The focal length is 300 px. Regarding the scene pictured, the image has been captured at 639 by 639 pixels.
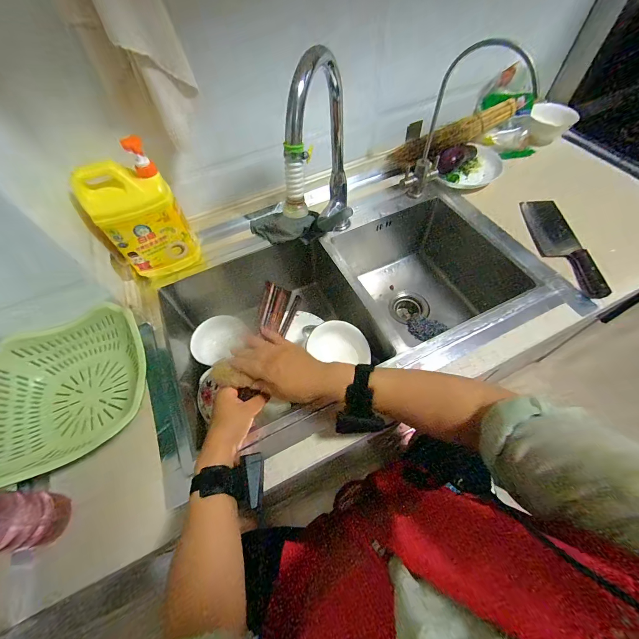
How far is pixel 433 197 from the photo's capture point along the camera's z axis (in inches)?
31.38

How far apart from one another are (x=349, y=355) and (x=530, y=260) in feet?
1.480

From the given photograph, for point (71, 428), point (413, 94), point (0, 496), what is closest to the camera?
point (0, 496)

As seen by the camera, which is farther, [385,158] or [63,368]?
[385,158]

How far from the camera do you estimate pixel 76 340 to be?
21.83 inches

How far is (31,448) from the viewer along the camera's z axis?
46.4 cm

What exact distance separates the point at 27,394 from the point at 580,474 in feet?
2.511

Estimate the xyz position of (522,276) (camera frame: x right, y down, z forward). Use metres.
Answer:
(0.442, -0.094, 0.646)

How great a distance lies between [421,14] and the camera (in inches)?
24.18

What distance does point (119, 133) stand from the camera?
20.66 inches

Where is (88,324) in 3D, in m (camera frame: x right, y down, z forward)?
(-0.430, 0.010, 0.553)

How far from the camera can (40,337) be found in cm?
53.6

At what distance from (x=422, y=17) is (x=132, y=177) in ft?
2.189

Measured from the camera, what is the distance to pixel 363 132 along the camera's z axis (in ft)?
2.656

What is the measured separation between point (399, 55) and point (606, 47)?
62.2 cm

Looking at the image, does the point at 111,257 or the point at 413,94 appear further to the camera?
the point at 413,94

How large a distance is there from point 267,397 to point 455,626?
1.135ft

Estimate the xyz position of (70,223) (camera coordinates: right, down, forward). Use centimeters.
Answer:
(-42.2, -16.3, 50.3)

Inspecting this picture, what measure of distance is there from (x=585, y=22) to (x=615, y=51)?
11.5 centimetres

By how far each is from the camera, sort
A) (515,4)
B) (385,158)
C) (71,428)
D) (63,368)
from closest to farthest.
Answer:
1. (71,428)
2. (63,368)
3. (385,158)
4. (515,4)

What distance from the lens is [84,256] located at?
504mm

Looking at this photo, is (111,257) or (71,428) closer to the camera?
(71,428)

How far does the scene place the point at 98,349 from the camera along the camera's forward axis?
56.0cm
